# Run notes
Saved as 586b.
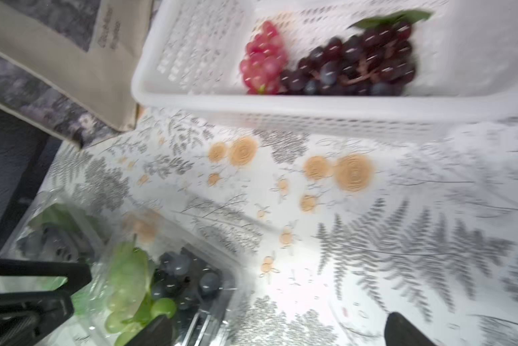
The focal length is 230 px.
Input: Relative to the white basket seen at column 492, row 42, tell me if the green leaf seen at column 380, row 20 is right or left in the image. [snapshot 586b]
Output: Left.
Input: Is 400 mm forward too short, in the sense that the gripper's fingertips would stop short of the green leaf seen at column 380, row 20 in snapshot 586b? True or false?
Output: False.
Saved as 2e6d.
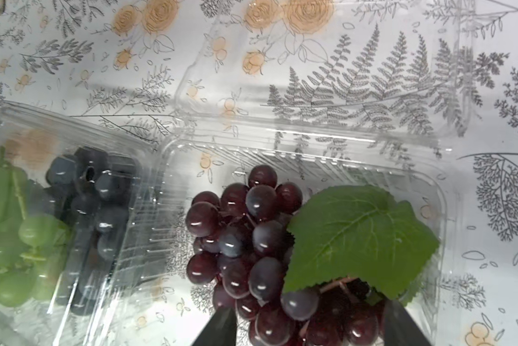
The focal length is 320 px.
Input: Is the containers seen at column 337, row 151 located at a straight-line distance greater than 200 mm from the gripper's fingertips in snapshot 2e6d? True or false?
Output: False.
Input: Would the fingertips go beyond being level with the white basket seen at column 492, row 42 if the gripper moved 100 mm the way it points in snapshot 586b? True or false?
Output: False.
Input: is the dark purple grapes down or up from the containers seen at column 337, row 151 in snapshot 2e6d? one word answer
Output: Down.
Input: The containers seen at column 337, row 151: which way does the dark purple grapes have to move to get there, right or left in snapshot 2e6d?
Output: Right.
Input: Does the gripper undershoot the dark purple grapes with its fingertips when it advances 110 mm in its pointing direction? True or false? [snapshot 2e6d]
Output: False.
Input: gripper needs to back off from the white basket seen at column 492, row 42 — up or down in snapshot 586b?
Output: Down.
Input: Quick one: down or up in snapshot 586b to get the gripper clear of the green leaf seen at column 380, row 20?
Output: Down.
